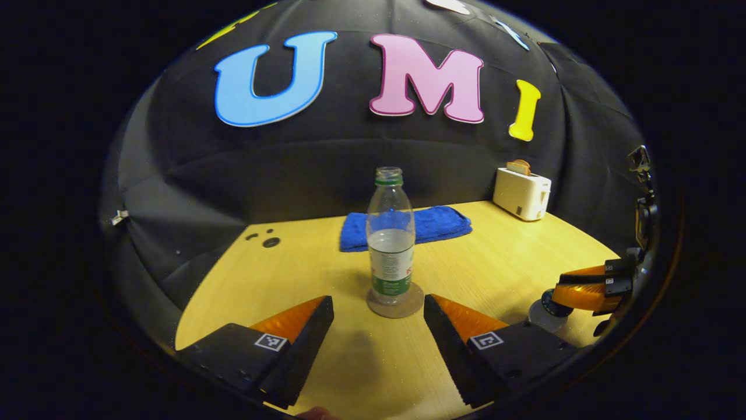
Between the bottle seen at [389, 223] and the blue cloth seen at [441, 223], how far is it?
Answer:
approximately 30.9 cm
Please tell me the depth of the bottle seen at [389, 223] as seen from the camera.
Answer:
approximately 20.8 cm
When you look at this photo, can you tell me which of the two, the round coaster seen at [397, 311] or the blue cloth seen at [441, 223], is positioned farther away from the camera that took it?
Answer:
the blue cloth
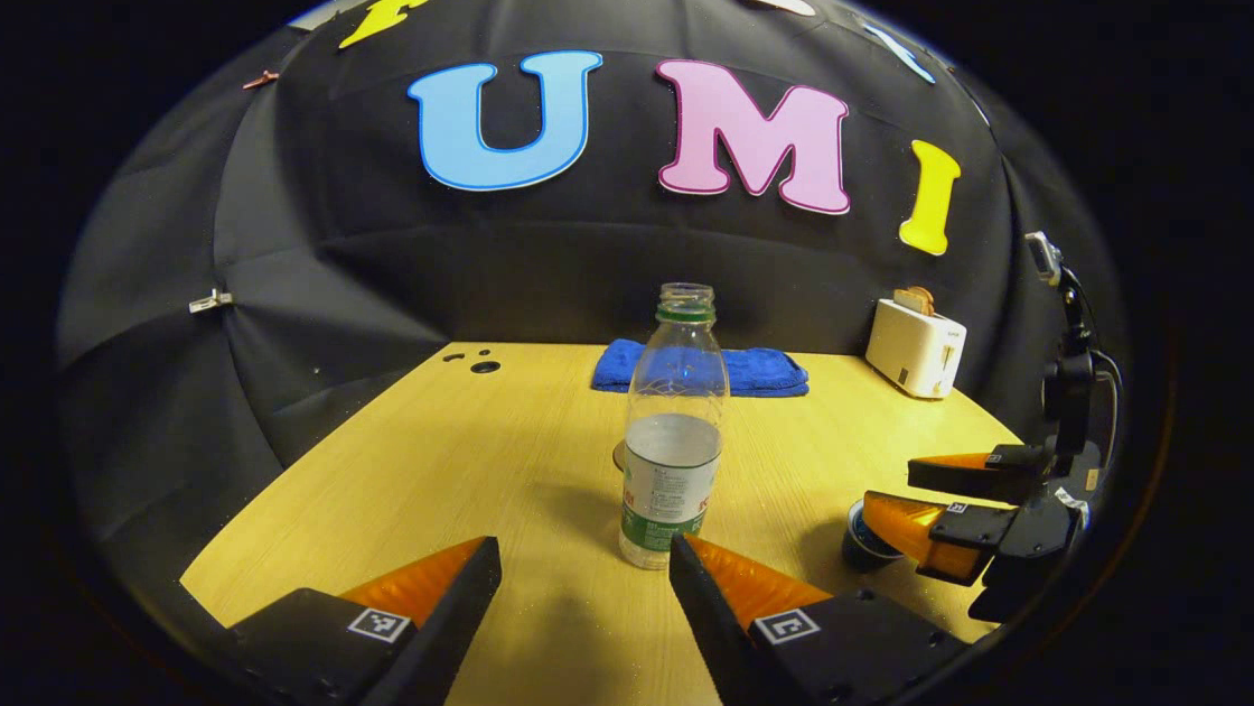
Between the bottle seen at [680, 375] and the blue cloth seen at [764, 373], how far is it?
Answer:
approximately 38.6 cm
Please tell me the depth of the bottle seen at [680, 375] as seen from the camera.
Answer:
approximately 16.7 cm
